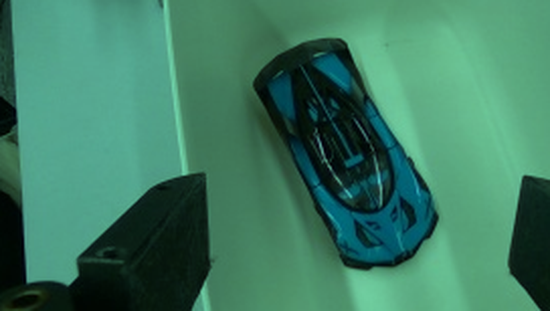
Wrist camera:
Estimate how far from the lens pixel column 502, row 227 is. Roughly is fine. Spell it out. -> ten inches
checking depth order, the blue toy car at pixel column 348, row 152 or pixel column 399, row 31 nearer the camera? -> the blue toy car at pixel column 348, row 152
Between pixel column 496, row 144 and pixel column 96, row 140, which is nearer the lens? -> pixel column 496, row 144
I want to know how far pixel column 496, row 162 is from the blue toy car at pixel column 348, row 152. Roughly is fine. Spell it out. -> four inches
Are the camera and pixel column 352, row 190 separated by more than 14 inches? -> no
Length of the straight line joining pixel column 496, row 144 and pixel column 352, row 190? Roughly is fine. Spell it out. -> four inches
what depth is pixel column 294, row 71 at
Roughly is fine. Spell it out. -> eleven inches
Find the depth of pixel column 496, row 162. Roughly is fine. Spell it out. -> eleven inches
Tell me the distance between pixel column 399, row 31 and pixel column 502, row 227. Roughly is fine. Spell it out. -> six inches
